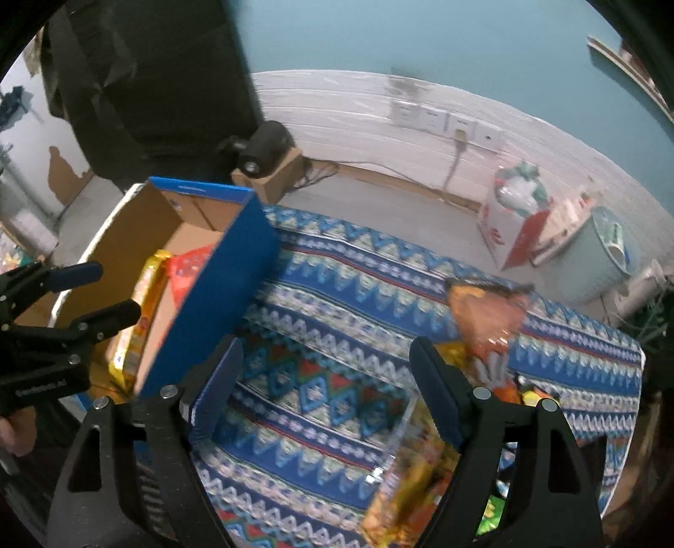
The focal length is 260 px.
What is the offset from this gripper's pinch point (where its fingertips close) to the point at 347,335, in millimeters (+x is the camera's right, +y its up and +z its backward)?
(21, -32, -148)

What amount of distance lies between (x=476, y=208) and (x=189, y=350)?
3.010 ft

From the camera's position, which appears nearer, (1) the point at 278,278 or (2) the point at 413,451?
(2) the point at 413,451

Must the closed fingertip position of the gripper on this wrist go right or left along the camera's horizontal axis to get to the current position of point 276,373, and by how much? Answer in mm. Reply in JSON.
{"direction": "left", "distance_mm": 53}

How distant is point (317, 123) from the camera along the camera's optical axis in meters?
0.811

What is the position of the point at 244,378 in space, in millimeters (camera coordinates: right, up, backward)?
(-91, -116, -259)

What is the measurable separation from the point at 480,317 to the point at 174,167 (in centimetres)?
83.0

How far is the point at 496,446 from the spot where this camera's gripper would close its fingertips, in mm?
94

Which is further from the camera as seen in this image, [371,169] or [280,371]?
[371,169]

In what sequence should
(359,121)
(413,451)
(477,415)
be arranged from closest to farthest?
(477,415) < (413,451) < (359,121)

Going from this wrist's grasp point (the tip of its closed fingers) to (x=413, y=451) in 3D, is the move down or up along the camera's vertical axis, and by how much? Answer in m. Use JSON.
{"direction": "down", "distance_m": 0.116}

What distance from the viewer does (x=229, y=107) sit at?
706mm

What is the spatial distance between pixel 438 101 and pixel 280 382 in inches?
29.74

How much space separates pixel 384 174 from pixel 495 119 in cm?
45.9

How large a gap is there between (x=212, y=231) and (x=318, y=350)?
0.258 meters

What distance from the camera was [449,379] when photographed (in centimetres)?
7.7

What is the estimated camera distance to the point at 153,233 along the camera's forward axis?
0.360m

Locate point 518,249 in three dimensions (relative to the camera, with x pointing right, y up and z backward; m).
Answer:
(0.531, 0.065, -0.575)

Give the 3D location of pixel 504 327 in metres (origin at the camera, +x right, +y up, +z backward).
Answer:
(0.157, -0.048, -0.186)

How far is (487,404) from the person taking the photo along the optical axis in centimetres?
6.2

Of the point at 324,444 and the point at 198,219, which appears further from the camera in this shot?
the point at 198,219

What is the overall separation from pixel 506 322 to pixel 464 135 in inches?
25.73

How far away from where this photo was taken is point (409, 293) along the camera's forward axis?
11.55 inches

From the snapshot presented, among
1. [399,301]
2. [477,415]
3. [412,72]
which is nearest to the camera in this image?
[477,415]

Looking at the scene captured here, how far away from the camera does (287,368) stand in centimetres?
25.8

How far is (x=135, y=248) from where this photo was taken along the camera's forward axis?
1.089ft

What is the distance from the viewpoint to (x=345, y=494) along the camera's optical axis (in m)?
0.196
